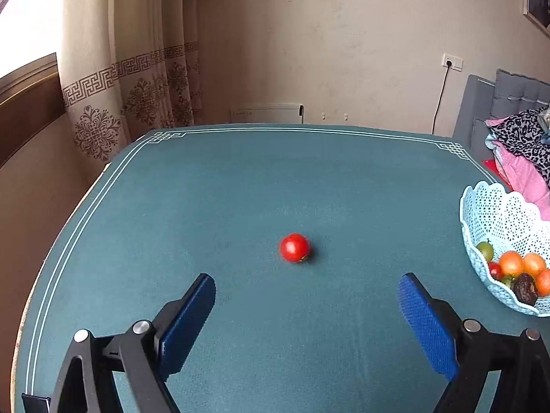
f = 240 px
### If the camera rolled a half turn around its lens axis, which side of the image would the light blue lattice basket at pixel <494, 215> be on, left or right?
left

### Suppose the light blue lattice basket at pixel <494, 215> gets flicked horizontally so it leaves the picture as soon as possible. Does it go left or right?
right

